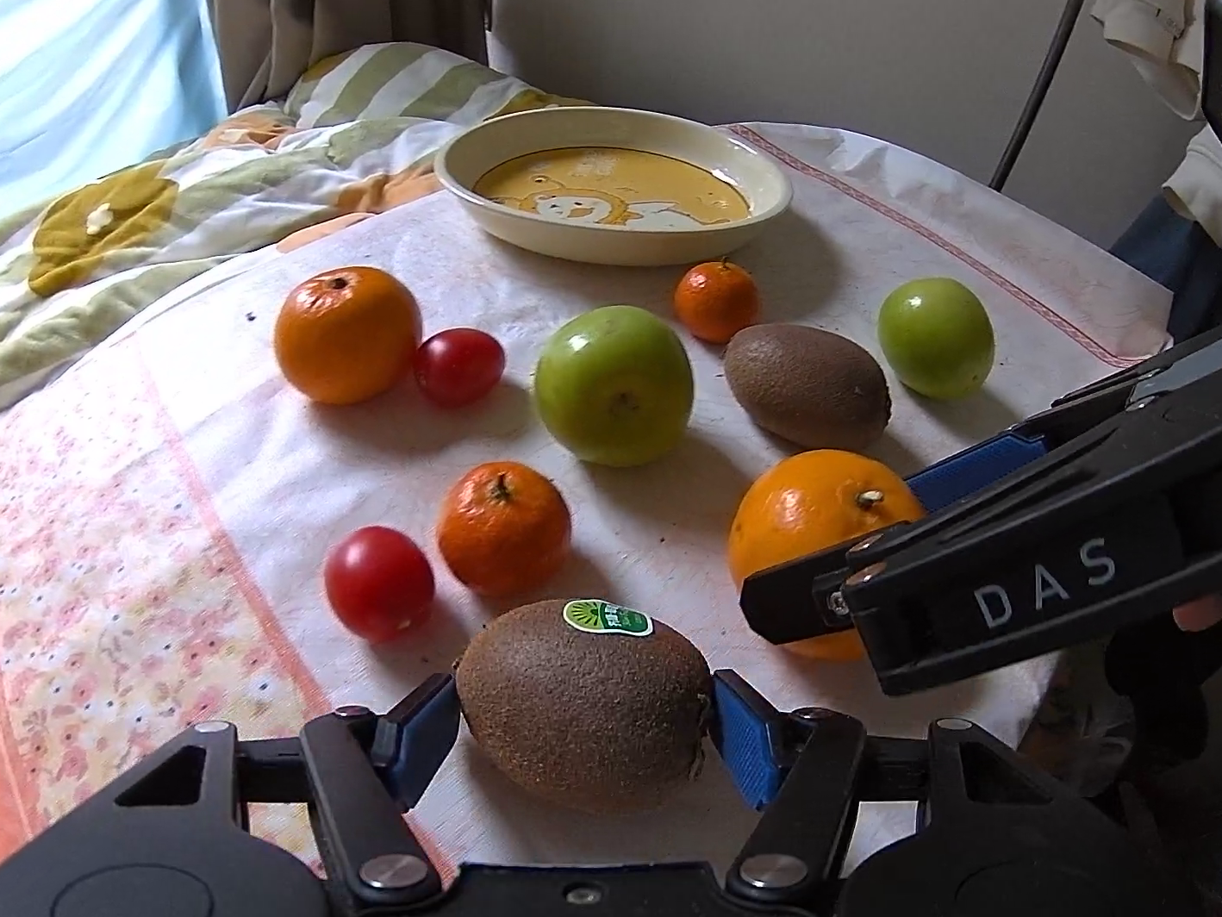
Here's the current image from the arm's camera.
Q1. For the large orange near <346, 333> to be deleted by the crop, which half of the frame should be trimmed off, right or left?
A1. left

Q2. If the brown kiwi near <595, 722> were pushed sideways until it fit snugly against the large orange near <346, 333>, which way would it travel in the photo, left or right?
A2. left

Q3. If a horizontal line swept down the image from its top edge, which would it touch first, the brown kiwi or the large orange near <346, 333>?
A3. the large orange

